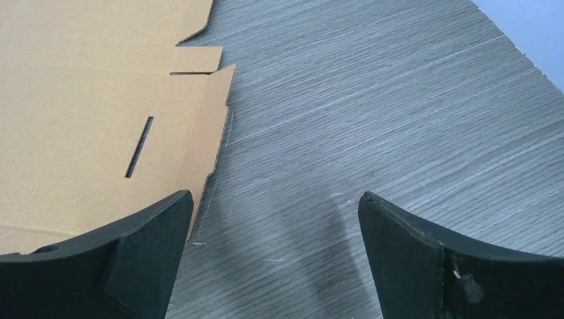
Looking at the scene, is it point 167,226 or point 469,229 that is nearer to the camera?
point 167,226

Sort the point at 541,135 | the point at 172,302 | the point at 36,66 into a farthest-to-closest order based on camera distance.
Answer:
1. the point at 36,66
2. the point at 541,135
3. the point at 172,302

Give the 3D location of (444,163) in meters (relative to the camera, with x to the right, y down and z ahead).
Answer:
(0.114, 0.000, 0.196)

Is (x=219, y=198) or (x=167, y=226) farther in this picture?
(x=219, y=198)

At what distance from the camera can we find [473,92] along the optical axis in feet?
0.71

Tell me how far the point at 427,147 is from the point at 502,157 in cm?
5.0

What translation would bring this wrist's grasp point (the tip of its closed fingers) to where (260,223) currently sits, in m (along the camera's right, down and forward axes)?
(-0.009, 0.021, 0.035)

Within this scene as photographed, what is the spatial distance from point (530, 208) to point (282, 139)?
0.547 ft

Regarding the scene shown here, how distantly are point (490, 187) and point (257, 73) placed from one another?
0.19 meters

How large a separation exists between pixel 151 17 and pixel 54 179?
160 mm

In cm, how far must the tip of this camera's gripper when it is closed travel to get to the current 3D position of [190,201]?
4.3

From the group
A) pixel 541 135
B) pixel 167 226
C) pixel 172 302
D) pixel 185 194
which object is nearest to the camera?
pixel 167 226

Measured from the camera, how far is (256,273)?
173 millimetres

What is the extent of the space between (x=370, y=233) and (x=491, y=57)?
0.20 metres

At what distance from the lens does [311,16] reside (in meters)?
0.25

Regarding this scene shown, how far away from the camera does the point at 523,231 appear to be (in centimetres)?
17.7

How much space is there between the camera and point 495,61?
0.23m

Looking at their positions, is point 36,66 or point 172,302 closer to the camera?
point 172,302

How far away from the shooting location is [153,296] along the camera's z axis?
0.345ft

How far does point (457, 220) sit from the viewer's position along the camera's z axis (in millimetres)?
181

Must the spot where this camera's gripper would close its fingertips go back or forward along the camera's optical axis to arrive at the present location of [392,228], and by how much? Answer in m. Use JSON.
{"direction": "back", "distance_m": 0.043}

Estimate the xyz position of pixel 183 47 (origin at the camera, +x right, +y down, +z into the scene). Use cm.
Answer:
(-8.0, -9.8, 24.2)

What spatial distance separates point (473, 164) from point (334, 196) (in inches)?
3.89

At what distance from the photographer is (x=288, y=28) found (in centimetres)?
24.9

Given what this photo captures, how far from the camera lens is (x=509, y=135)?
0.20 m

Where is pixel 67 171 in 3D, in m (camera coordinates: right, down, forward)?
(-0.148, 0.006, 0.199)

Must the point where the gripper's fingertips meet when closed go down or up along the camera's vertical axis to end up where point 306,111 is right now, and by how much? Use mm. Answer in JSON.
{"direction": "up", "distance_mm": 56}
